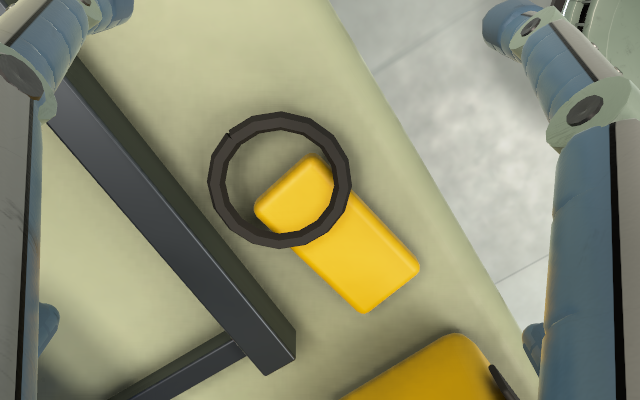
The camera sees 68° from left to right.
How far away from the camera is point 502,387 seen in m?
0.252

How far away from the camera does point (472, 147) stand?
104.5 cm

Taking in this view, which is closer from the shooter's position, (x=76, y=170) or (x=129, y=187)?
(x=129, y=187)

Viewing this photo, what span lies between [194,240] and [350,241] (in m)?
0.088

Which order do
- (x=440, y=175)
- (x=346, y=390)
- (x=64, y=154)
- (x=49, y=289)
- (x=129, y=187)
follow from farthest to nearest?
(x=440, y=175), (x=346, y=390), (x=49, y=289), (x=64, y=154), (x=129, y=187)

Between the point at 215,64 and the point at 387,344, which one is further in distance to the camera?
the point at 387,344

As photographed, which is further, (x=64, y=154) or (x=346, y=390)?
(x=346, y=390)

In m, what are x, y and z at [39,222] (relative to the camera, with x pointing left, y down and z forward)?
(0.035, 0.003, 0.058)

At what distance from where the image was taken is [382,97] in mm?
276

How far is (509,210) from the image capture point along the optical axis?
1.101 metres

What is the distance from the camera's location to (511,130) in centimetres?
103.5

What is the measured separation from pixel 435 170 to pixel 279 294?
2.679 feet

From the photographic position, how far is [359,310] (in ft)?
0.959

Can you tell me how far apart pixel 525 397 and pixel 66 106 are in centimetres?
35.1

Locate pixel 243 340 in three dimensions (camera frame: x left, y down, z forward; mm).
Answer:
(46, 84, 281)

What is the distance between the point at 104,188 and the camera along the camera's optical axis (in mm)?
245

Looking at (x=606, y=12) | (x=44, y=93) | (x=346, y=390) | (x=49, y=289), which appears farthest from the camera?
(x=606, y=12)

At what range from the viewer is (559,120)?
2.96 inches

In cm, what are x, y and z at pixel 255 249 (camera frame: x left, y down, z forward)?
(4.0, 3.1, 29.4)

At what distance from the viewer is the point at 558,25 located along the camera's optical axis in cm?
10.0

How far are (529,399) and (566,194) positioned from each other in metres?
0.340

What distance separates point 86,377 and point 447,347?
243 millimetres

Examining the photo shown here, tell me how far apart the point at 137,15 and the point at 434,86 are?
83.5 cm
